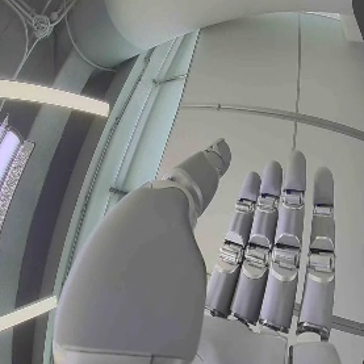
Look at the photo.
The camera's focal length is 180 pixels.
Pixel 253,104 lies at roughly 3.7 feet from the camera.
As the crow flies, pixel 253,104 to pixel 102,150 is 4.4 feet.
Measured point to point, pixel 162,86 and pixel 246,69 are 3.4 feet apart.
